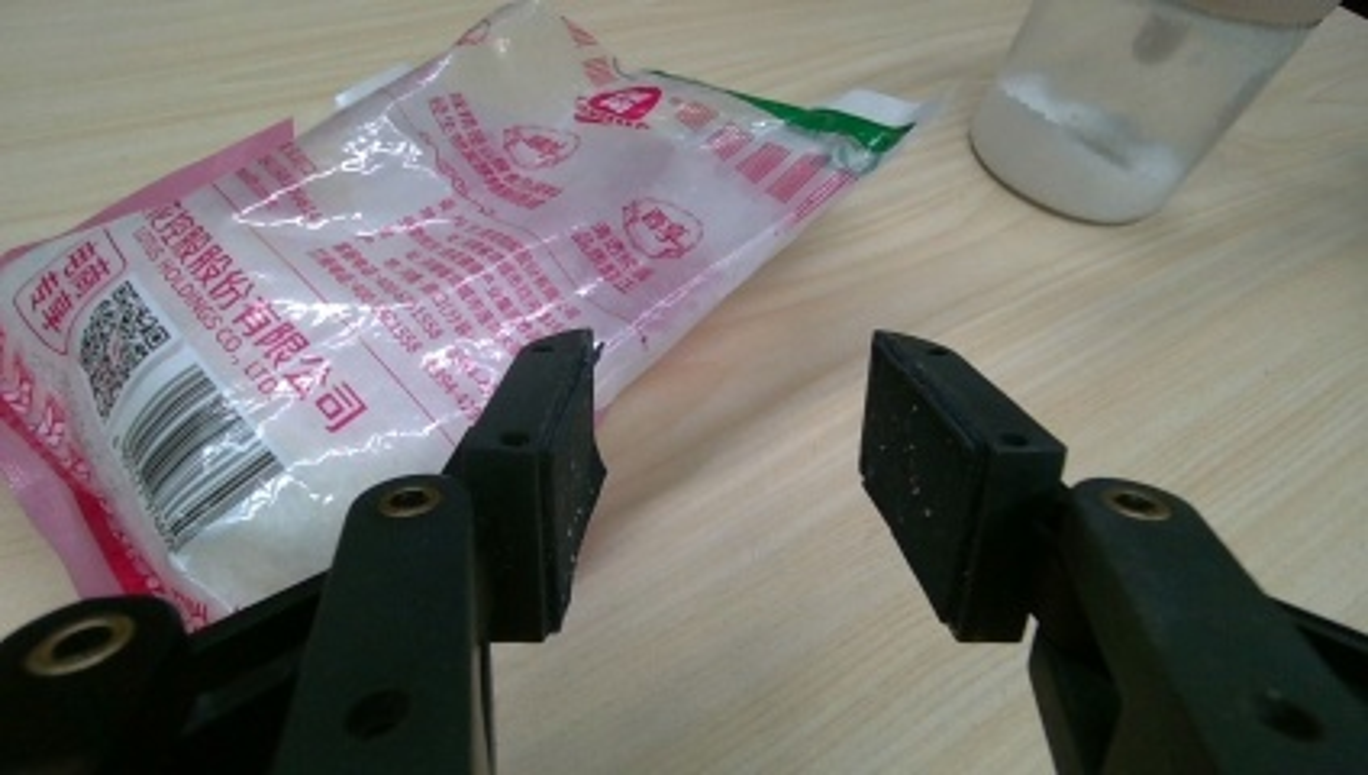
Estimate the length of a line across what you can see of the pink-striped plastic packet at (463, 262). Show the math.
True span: about 20.6 cm
Edge pixels: (18, 486), (783, 103)
Span in pixels = sqrt((783 - 18)^2 + (486 - 103)^2) = 856 px
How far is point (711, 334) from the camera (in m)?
0.203
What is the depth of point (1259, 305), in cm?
24.4
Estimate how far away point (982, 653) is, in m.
0.158
